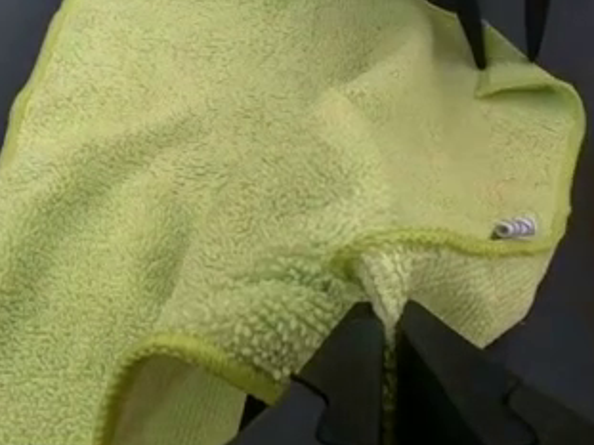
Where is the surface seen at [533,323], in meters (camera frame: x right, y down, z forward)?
(0.084, 0.036, 0.214)

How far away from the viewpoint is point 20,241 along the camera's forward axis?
0.700ft

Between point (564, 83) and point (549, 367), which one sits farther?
point (564, 83)

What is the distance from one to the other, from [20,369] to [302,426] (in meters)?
0.15

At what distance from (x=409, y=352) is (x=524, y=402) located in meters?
0.02

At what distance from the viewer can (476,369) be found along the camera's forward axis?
0.248ft

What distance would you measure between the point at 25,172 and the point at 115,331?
0.08 meters

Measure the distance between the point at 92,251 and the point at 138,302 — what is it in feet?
0.09

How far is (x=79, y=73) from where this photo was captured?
27.4 centimetres

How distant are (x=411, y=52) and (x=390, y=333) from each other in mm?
207

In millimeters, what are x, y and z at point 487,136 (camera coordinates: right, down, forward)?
(83, -37, 263)

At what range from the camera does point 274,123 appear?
258 mm

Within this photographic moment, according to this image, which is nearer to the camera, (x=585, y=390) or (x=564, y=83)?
(x=585, y=390)

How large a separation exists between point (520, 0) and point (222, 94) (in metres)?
0.19

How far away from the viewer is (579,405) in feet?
0.64

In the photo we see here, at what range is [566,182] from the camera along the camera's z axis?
9.78 inches

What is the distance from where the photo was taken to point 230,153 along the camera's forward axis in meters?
0.25

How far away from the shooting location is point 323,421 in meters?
0.06

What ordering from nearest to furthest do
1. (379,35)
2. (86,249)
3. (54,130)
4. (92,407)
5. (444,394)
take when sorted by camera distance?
1. (444,394)
2. (92,407)
3. (86,249)
4. (54,130)
5. (379,35)

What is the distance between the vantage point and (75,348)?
195 millimetres

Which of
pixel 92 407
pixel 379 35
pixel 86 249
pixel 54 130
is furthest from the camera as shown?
pixel 379 35

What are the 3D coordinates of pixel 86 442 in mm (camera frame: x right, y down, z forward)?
(-59, 62, 177)

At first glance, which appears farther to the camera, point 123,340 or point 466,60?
point 466,60
